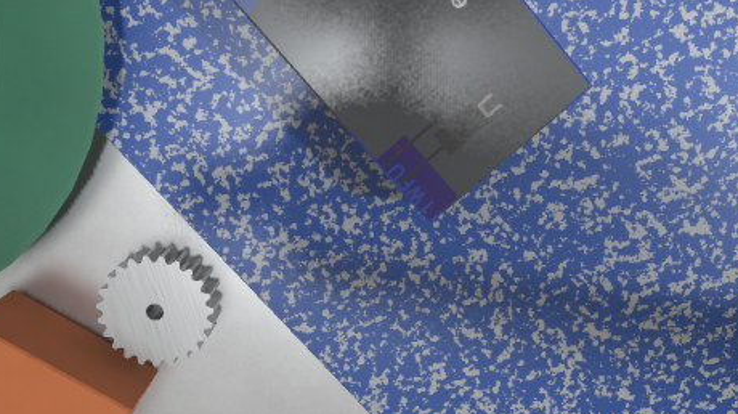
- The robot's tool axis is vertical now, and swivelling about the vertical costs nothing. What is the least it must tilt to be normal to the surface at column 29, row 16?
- 23 degrees
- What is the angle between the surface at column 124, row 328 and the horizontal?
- 0 degrees
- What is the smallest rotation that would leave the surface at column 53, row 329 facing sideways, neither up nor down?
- 0 degrees
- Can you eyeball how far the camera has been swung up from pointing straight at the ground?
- 12 degrees
